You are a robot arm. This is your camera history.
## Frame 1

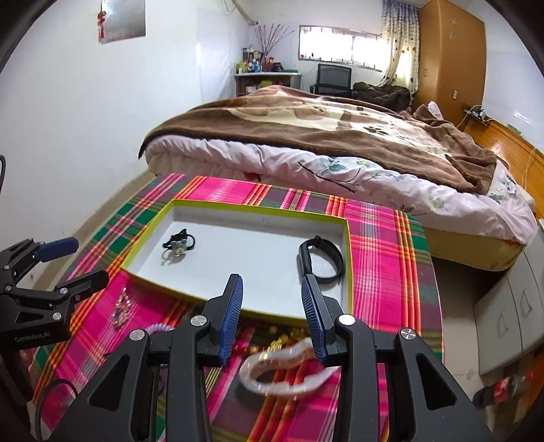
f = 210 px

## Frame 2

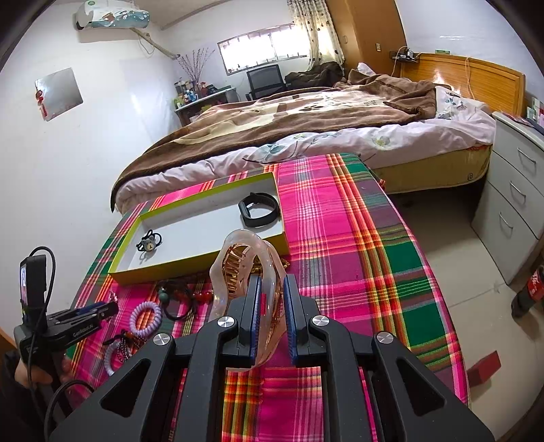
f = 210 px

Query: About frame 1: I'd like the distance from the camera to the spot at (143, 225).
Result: 0.327 meters
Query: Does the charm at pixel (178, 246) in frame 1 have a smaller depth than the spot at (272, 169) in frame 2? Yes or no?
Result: Yes
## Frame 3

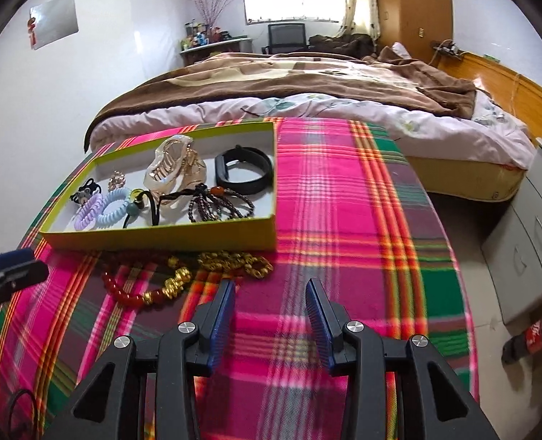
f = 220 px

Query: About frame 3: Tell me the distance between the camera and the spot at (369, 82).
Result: 0.738 meters
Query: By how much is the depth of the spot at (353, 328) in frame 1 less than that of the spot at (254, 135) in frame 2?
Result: 0.742 meters
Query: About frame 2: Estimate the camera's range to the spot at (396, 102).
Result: 0.847 meters
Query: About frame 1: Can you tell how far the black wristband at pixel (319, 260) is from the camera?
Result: 0.268 meters
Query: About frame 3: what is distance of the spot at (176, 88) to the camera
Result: 0.742 meters
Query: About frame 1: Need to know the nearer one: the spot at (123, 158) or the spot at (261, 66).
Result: The spot at (123, 158)
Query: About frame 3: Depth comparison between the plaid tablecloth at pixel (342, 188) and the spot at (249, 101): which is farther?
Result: The spot at (249, 101)
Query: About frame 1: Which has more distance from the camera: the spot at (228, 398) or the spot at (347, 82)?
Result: The spot at (347, 82)
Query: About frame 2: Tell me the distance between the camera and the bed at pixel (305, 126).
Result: 0.751 meters
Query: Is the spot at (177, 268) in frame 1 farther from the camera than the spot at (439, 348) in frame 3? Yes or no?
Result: Yes
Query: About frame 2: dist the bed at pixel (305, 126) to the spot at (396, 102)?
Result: 0.612 meters
